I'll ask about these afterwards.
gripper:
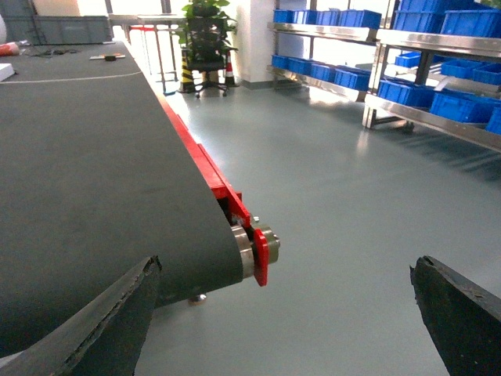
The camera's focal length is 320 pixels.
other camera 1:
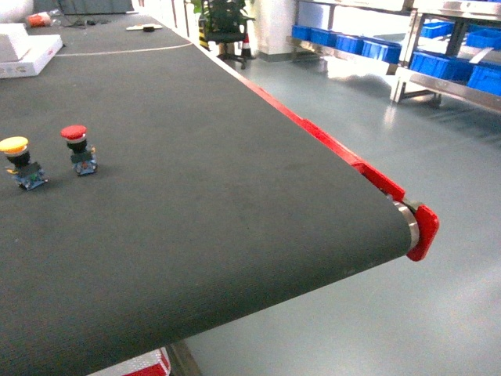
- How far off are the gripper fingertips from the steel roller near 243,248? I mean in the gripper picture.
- about 373 millimetres
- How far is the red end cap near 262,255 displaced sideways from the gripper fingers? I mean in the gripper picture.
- left by 5 millimetres
